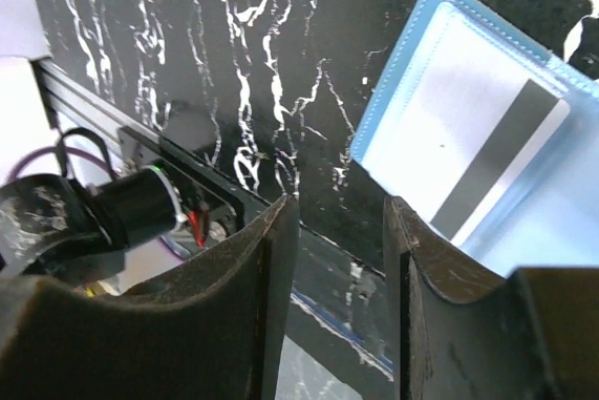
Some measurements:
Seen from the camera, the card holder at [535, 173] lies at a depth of 171 mm.
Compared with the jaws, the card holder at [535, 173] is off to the right.
